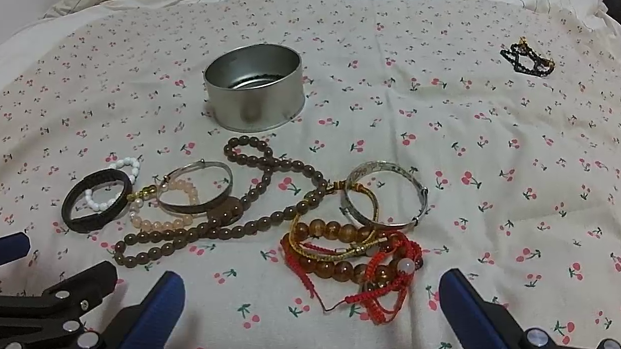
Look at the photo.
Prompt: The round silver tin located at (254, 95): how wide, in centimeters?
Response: roughly 9.1 cm

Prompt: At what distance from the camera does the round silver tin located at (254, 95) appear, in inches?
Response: 10.3 in, roughly.

